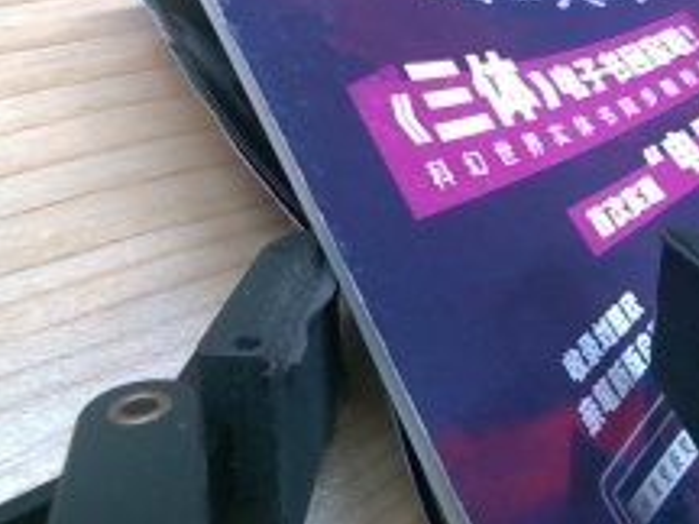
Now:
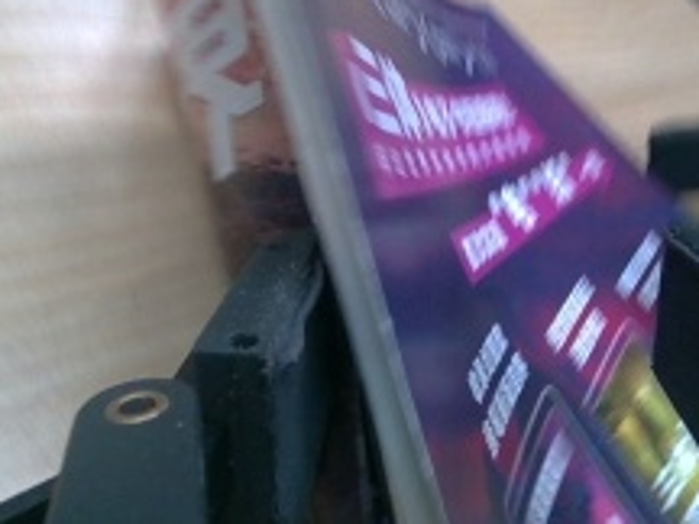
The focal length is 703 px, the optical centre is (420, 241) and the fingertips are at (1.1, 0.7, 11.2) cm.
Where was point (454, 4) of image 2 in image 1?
out of view
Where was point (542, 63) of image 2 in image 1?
out of view
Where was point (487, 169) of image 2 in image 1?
[649, 116]
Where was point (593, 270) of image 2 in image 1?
out of view
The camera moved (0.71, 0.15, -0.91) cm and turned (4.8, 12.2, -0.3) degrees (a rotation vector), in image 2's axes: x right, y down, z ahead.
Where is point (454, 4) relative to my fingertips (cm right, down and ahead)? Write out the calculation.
Same point in image 1: out of view, so can't triangulate
Estimated depth ≈ 22.6 cm
Right of the camera = (x - centre x) * depth / focal length = (454 - 420) * 22.6 / 703 = 1.1 cm
Down from the camera = (y - centre y) * depth / focal length = (4 - 241) * 22.6 / 703 = -7.6 cm
From the fingertips = (right, down, depth) - fingertips = (1.1, -7.6, 22.6) - (1.1, 0.7, 11.2) = (0.0, -8.3, 11.4) cm
Between the fingers? no
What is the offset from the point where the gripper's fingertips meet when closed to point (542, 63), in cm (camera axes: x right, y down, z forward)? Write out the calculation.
Same point in image 1: out of view, so can't triangulate
Estimated depth ≈ 24.6 cm
Right of the camera = (x - centre x) * depth / focal length = (542 - 420) * 24.6 / 703 = 4.3 cm
Down from the camera = (y - centre y) * depth / focal length = (63 - 241) * 24.6 / 703 = -6.2 cm
From the fingertips = (right, down, depth) - fingertips = (4.3, -6.2, 24.6) - (1.1, 0.7, 11.2) = (3.2, -6.9, 13.4) cm
Between the fingers? no
